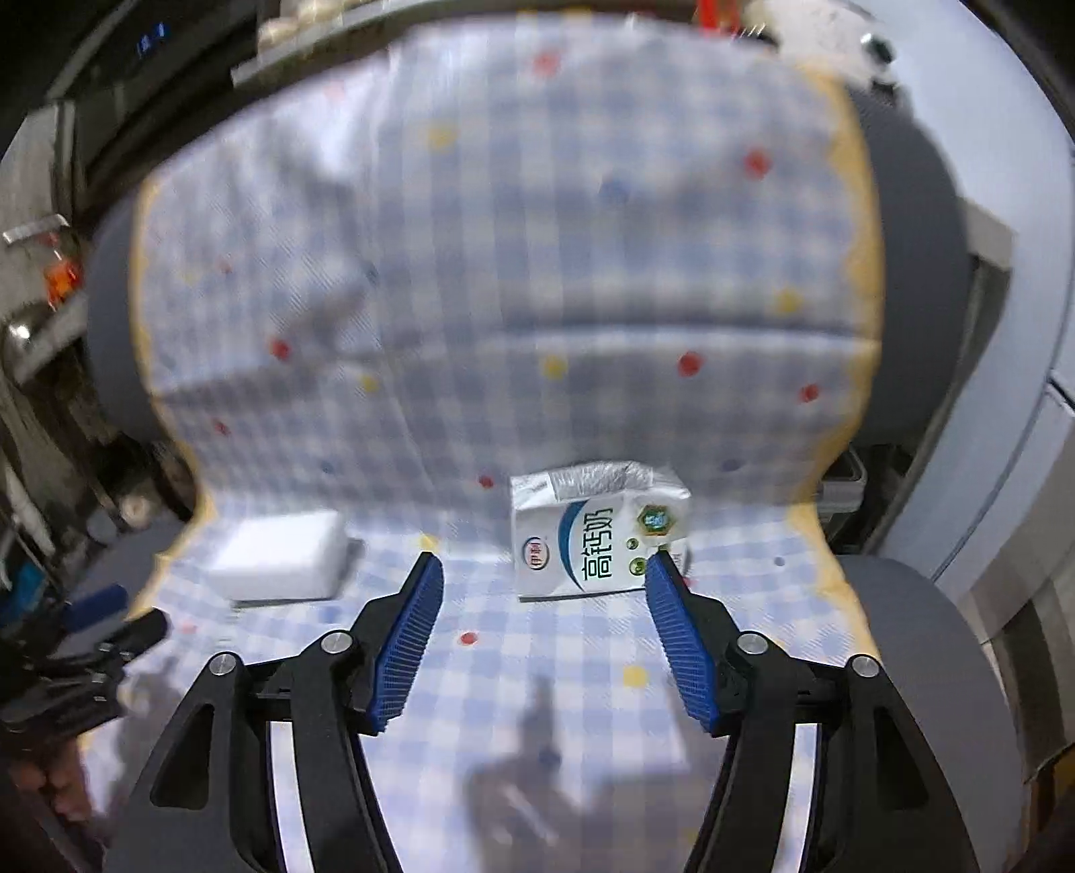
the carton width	4.1 inches
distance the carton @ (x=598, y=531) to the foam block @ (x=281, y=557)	8.2 inches
